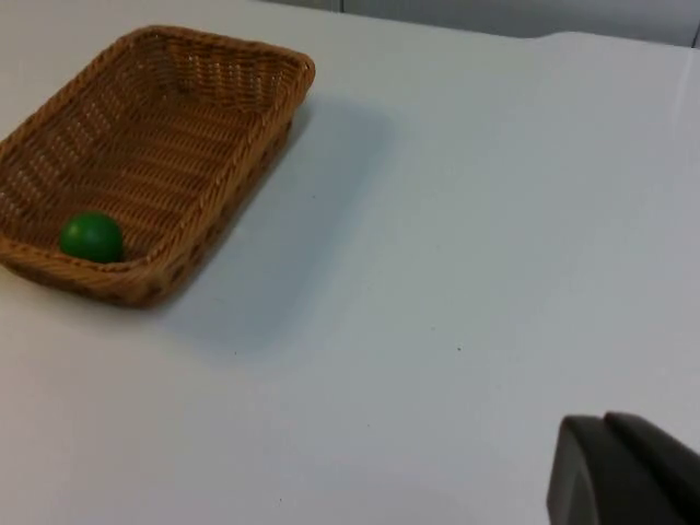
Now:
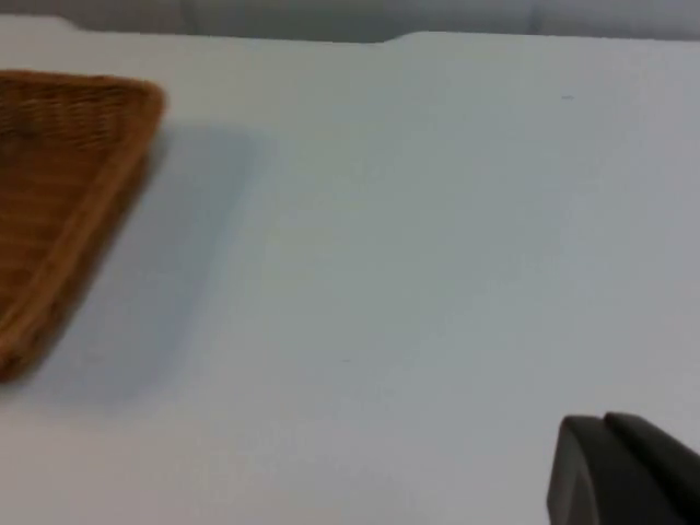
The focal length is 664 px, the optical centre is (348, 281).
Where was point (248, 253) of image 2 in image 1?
[374, 226]
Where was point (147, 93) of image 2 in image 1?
[297, 63]
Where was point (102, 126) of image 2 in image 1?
[253, 90]
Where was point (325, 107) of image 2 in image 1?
[465, 95]
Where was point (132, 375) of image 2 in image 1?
[256, 322]
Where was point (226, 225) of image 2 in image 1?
[356, 197]
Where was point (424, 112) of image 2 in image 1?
[566, 111]
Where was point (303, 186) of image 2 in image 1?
[434, 169]
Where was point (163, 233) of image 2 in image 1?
[297, 197]
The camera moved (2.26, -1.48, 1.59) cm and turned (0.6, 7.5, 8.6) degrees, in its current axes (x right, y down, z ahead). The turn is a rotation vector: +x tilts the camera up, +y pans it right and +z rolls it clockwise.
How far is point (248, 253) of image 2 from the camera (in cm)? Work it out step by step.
Same point in image 1: (374, 226)
Lens distortion: small
Without the rotation = (374, 226) rotated by (-0.6, -7.5, -8.6) degrees = (279, 236)
Parallax in x = 279 − 248 = 31 px
Pixels from centre = 279 − 348 = -69 px
Depth = (focal length × move right − pixels from centre × move ahead) / parallax = (664 × 2.26 − (-69) × 1.59) / 31 = (1500.64 − (-109.71)) / 31 = 1610.35 / 31 = 51.9 cm
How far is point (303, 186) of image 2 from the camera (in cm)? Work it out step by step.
Same point in image 1: (434, 169)
Lens distortion: small
Without the rotation = (434, 169) rotated by (-0.6, -7.5, -8.6) degrees = (330, 172)
Parallax in x = 330 − 303 = 27 px
Pixels from centre = 330 − 348 = -18 px
Depth = (focal length × move right − pixels from centre × move ahead) / parallax = (664 × 2.26 − (-18) × 1.59) / 27 = (1500.64 − (-28.62)) / 27 = 1529.26 / 27 = 56.6 cm
